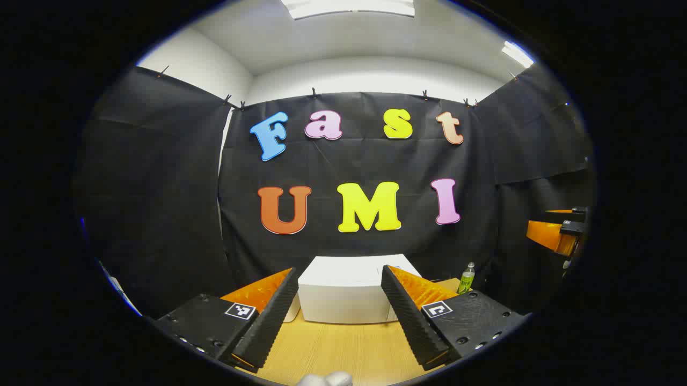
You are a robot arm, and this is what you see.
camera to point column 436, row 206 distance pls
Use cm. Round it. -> 88 cm.
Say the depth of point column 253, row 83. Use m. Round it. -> 1.25 m.
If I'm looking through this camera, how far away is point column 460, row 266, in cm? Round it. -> 81 cm.
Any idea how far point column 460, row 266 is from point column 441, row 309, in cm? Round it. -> 113 cm.
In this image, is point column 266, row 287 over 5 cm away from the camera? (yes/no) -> Yes.
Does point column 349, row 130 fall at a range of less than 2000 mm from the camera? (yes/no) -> Yes.
